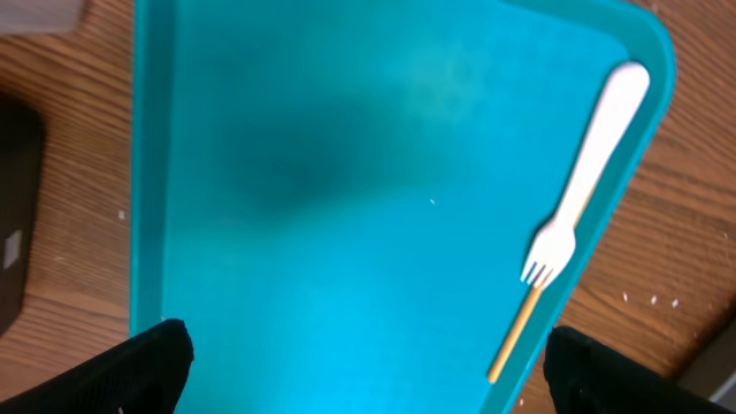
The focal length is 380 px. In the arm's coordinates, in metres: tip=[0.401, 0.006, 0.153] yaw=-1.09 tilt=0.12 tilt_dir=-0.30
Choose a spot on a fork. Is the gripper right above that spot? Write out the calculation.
Fork: at (627, 84)
Going straight down, the gripper lands at: (347, 173)
Error right in the picture ≈ 0.166 m
Error up in the picture ≈ 0.058 m
Picture right, in the arm's axes = (cos(yaw), sin(yaw)) = (cos(-1.09), sin(-1.09)) = (0.462, -0.887)
Picture up, in the arm's axes = (-sin(yaw), cos(yaw)) = (0.887, 0.462)
Move = error right × picture right + error up × picture up = 0.166 × (0.462, -0.887) + 0.058 × (0.887, 0.462) = (0.128, -0.120) m
Goal = tip + move = (0.401, 0.006) + (0.128, -0.120) = (0.529, -0.114) m
Distance to move = √(0.128² + (-0.120)²) = 0.175 m
Lined up (within 0.02 m)? 0.175 ≥ 0.02, so no
